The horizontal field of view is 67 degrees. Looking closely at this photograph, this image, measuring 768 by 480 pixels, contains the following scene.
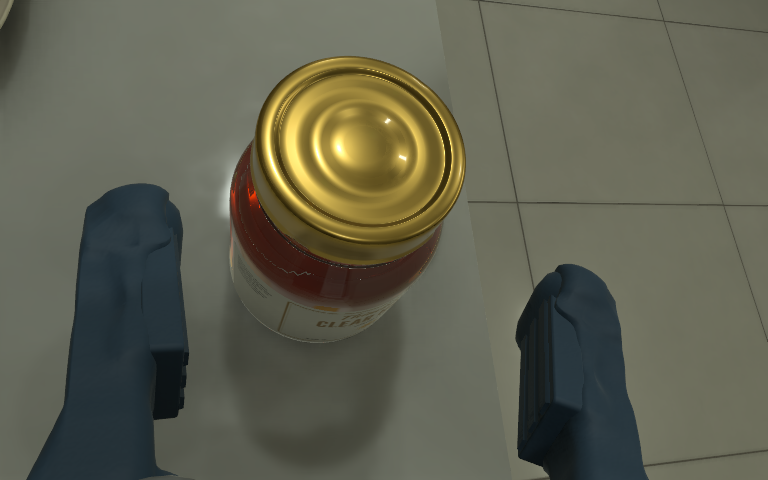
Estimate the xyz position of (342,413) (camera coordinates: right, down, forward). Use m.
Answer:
(-0.016, 0.067, 0.224)

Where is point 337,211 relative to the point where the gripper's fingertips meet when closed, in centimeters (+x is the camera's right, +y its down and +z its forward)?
(-0.7, -1.3, 2.3)

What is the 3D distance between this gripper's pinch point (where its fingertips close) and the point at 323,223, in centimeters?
2.4

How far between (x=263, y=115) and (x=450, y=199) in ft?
0.175

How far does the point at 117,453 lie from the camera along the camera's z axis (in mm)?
67

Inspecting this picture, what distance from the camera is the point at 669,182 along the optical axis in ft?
4.949

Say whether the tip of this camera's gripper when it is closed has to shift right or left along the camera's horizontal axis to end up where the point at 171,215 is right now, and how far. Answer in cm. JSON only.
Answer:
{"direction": "left", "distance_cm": 3.4}

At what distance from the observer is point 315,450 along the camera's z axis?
0.712 feet

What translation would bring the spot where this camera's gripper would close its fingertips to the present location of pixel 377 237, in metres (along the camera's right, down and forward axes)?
(0.003, -0.006, 0.022)

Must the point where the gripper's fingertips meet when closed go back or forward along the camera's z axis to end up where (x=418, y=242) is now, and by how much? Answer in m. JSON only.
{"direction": "forward", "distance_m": 0.032}

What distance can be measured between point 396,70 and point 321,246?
0.056m

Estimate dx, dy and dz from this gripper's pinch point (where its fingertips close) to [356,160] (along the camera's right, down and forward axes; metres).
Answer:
(-0.003, -0.027, 0.029)

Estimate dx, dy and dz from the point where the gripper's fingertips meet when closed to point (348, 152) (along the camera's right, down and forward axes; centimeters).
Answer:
(-0.5, -2.9, 2.9)

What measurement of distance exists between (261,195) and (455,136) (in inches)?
2.19

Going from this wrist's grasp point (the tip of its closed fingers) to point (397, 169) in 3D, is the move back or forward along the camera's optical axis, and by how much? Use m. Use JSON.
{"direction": "forward", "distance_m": 0.031}

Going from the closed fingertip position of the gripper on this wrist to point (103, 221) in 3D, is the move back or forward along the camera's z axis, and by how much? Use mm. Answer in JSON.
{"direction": "back", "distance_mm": 26}

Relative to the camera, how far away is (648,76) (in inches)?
64.19

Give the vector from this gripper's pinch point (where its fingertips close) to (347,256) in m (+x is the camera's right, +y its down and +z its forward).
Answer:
(-0.005, -0.001, 0.028)

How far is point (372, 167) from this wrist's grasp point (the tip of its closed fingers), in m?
0.038

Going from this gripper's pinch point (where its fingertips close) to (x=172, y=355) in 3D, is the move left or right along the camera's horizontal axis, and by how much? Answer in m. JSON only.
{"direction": "left", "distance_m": 0.026}
